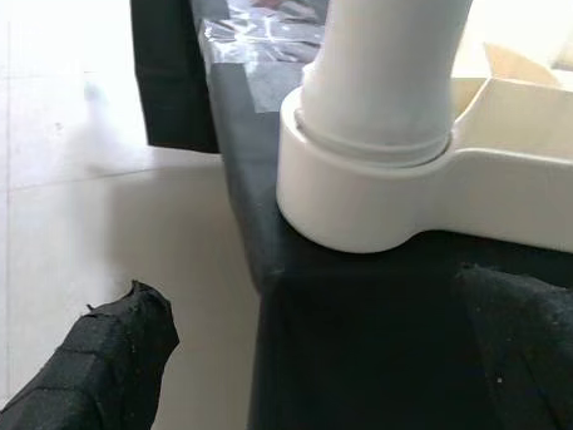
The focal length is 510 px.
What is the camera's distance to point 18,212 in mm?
1024

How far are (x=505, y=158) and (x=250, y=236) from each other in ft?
0.30

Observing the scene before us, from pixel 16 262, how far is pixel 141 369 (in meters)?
0.98

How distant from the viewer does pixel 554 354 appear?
0.07 metres

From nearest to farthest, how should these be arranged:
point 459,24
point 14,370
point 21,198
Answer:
point 459,24
point 14,370
point 21,198

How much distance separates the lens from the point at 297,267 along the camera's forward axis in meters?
0.16

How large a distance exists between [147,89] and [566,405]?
0.93 m

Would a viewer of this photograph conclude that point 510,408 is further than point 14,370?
No

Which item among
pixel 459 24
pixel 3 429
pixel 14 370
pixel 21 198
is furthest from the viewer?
pixel 21 198

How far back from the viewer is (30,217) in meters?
1.02

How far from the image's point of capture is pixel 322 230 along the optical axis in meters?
0.17

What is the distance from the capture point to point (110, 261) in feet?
3.14

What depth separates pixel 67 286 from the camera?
90.7 centimetres

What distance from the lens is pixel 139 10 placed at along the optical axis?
2.754ft

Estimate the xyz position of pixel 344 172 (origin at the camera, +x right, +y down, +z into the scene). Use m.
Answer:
(0.018, -0.013, 0.161)

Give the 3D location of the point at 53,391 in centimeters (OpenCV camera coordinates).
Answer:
(-3.1, 2.4, 6.6)

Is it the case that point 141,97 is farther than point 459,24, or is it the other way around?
point 141,97

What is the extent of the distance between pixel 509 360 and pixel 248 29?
10.74 inches

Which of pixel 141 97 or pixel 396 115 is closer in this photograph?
pixel 396 115

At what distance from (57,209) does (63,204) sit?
0.060 feet

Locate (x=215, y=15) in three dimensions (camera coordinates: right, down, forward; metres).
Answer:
(-0.045, -0.124, 0.322)

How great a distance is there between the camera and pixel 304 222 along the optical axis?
0.18 meters

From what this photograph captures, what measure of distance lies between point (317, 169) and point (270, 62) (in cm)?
13.7
